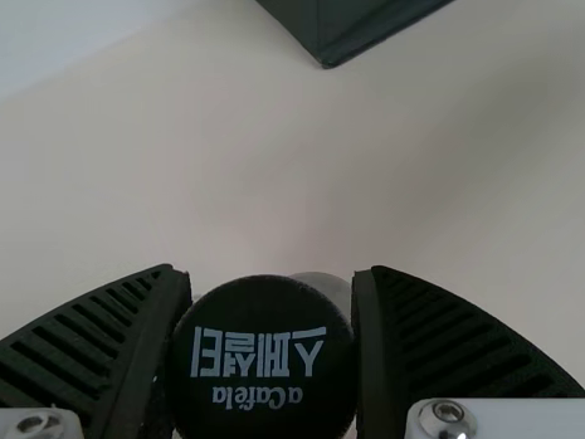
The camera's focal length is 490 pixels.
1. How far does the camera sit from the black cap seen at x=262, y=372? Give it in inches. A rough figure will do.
approximately 4 in
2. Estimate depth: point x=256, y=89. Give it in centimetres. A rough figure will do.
approximately 40 cm
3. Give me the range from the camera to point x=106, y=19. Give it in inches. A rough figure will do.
approximately 16 in
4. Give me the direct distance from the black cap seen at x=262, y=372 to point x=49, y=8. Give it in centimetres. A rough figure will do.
approximately 38 cm
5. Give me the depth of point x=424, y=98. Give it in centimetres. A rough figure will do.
approximately 38 cm
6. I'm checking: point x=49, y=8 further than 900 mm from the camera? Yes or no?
no
